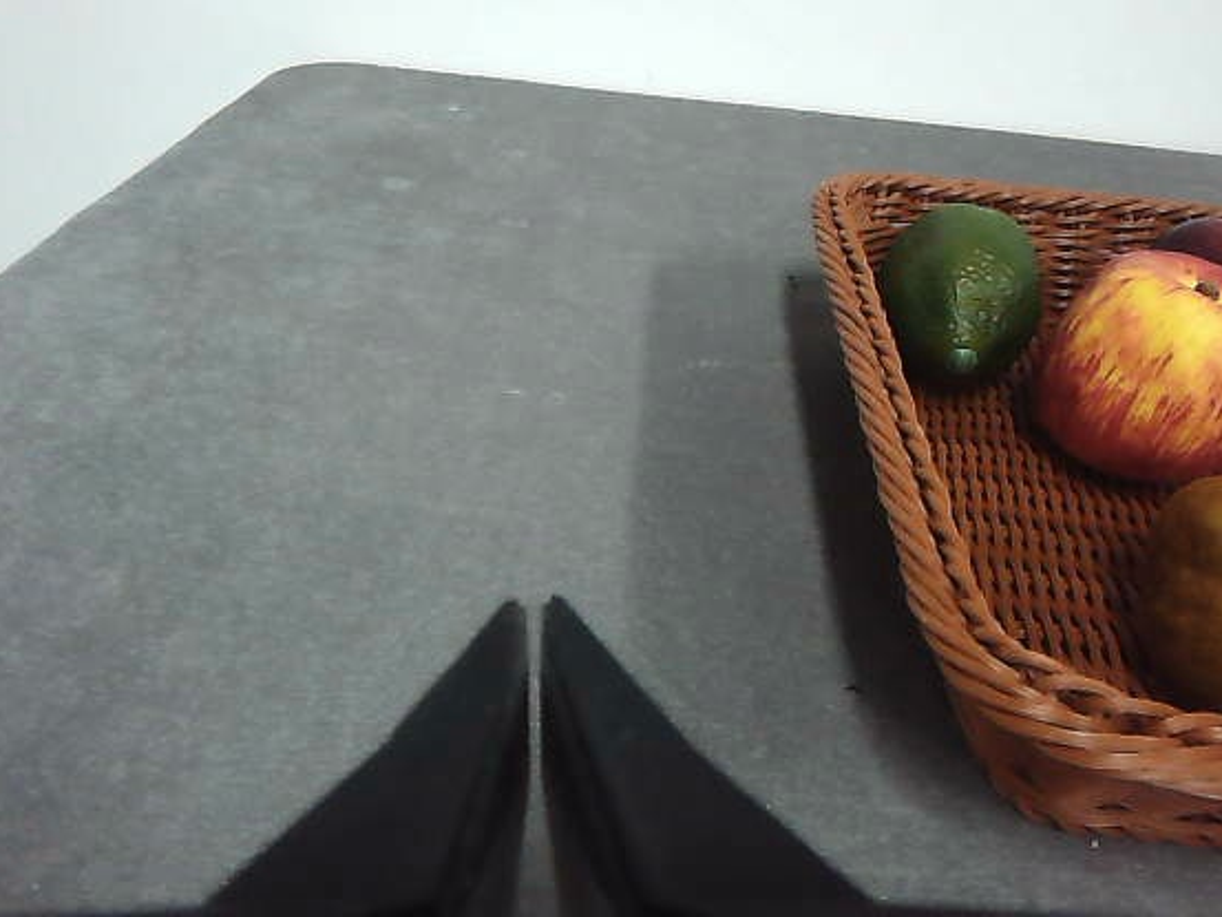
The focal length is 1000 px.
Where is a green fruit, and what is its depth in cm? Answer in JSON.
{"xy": [962, 288], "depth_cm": 35.5}
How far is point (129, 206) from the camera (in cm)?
48.7
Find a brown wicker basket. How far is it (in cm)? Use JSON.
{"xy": [962, 610], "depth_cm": 21.0}
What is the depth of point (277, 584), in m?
0.283
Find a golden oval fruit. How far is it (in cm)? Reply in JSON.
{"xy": [1194, 593], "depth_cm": 24.7}
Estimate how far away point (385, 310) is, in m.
0.419
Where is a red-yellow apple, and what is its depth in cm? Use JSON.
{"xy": [1139, 361], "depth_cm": 30.4}
